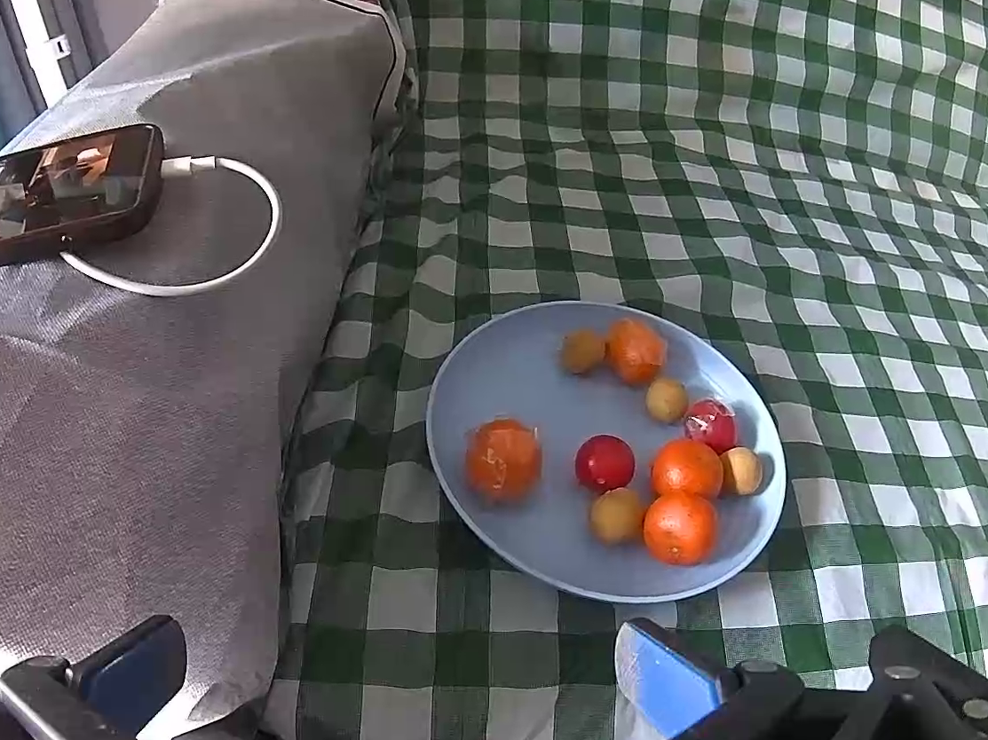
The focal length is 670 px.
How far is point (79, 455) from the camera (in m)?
0.20
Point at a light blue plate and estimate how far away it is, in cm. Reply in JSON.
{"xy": [504, 369], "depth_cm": 37.7}
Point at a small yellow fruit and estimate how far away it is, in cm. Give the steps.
Position in the image: (618, 514)
Endpoints: (617, 489), (617, 544)
Span in the image = 544 - 489 = 55 px
Actual span ≈ 2.7 cm
Distance = focal length · actual span / span in the image = 670 · 2.7 / 55 = 32.9 cm
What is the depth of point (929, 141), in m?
0.51
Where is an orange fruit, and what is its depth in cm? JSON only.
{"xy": [682, 526], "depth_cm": 29.3}
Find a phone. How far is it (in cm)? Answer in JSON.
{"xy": [85, 189], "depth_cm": 22.6}
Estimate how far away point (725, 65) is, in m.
0.52
